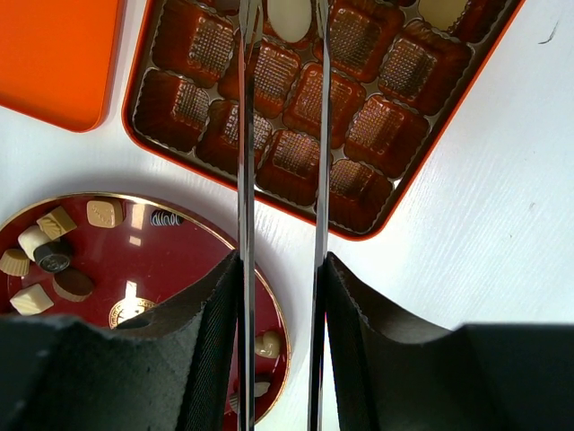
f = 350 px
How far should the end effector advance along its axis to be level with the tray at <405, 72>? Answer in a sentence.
The gripper's remaining advance to be level with the tray at <405, 72> is 148 mm.
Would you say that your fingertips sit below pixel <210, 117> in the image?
Yes.
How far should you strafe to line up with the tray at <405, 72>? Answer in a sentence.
To line the gripper up with the tray at <405, 72>, it needs to move 83 mm to the right.
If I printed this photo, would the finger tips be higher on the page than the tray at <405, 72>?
No.
